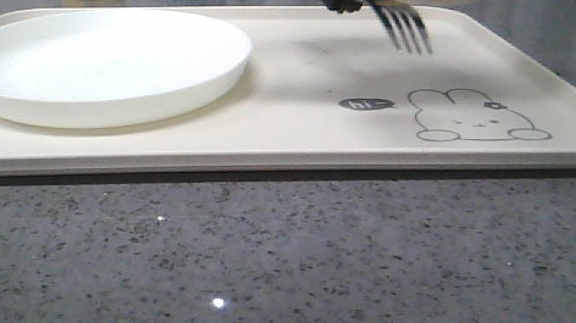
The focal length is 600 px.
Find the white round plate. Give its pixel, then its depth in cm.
(4, 67), 40.5 cm
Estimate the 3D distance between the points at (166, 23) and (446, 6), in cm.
31.7
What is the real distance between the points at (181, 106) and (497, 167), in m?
0.158
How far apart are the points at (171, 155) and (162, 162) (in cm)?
0.5
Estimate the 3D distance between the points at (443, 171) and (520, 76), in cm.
14.3
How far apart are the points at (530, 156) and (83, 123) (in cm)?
21.3
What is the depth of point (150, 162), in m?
0.265
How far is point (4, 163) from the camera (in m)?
0.263
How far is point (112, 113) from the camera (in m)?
0.302
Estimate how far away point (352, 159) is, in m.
0.266
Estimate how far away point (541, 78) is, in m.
0.362
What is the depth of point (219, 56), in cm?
42.6
